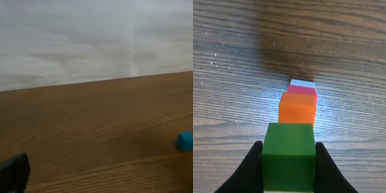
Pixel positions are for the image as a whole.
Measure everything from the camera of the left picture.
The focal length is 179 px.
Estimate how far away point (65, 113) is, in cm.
47.0
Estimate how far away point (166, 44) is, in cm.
66.5
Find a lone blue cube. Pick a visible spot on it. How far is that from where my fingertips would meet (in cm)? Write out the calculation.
Where the fingertips would meet: at (113, 165), depth ≈ 9.6 cm
Lone blue cube: at (187, 140), depth ≈ 34.2 cm
Ahead = object depth - fingertip depth = 34.2 - 9.6 = 24.6 cm
Right of the fingertips ≈ 14.3 cm
Down from the fingertips ≈ 4.2 cm
Total distance = √(ahead² + right² + down²) = √(24.6² + 14.3² + 4.2²) = 28.8 cm
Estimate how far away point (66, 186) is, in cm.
28.4
